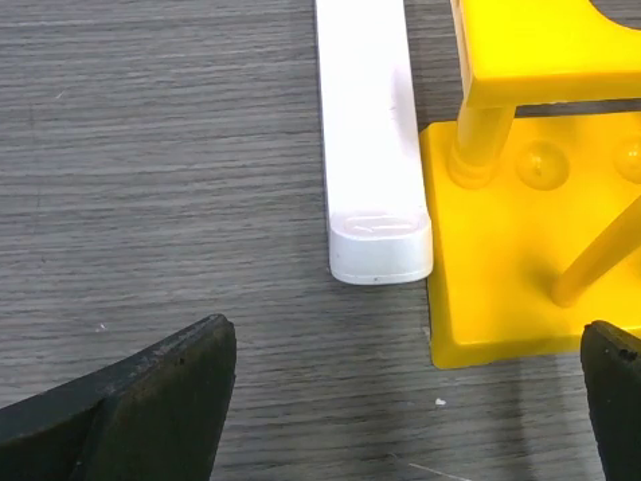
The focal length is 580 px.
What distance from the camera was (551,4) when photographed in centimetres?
10.5

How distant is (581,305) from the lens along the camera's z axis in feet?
0.517

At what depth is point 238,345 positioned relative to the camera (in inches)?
7.11

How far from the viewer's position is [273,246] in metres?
0.191

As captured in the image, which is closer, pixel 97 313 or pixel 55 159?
pixel 97 313

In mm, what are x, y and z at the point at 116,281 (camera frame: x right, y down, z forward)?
(-62, 13, 192)

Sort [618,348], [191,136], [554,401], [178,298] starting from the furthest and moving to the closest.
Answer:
[191,136] → [178,298] → [554,401] → [618,348]

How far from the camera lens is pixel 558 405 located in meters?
0.162

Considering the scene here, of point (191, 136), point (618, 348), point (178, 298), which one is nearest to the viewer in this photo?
point (618, 348)

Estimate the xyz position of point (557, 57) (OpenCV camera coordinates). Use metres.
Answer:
(0.043, -0.033, 0.101)

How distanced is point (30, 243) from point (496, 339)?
14.8 centimetres

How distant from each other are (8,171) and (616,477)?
0.204 metres

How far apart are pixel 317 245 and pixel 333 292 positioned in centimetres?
1.7

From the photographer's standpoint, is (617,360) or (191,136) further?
(191,136)

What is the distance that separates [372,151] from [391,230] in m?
0.028

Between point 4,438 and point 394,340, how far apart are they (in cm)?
11.4

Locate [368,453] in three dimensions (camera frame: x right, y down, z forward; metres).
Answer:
(0.014, 0.061, 0.164)

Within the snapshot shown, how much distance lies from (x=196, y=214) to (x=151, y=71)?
0.193 ft

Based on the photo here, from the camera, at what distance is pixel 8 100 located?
221mm

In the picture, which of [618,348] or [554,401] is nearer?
[618,348]

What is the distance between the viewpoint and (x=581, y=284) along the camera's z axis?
14.1 cm

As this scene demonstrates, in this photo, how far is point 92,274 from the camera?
0.636ft

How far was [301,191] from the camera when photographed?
0.196 meters
